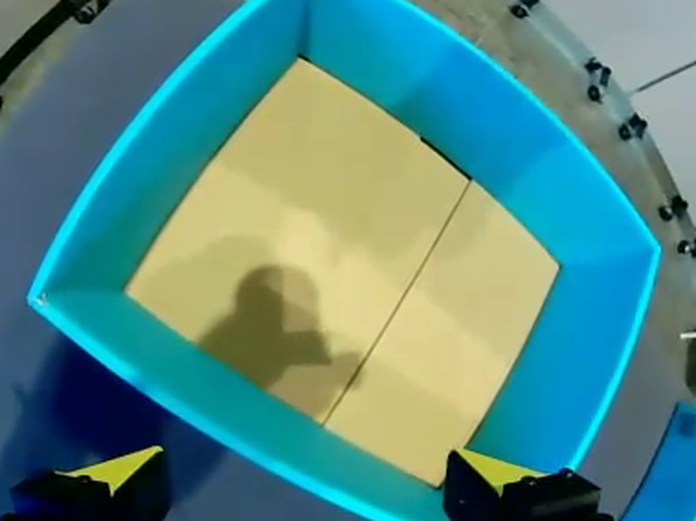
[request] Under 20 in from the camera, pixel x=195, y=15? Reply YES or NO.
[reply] YES
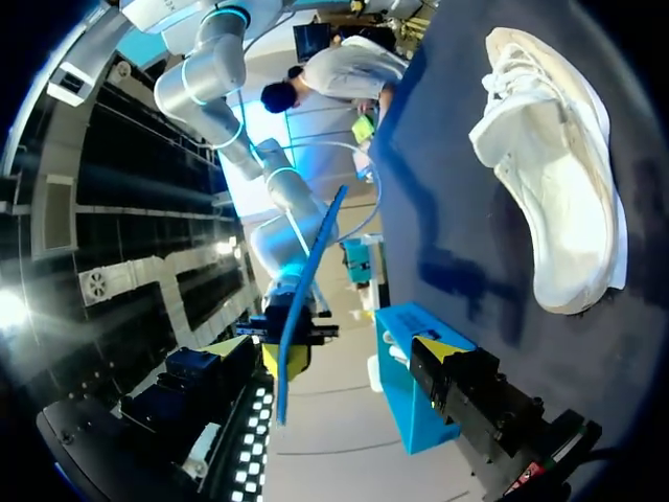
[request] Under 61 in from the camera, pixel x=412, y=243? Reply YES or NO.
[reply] YES
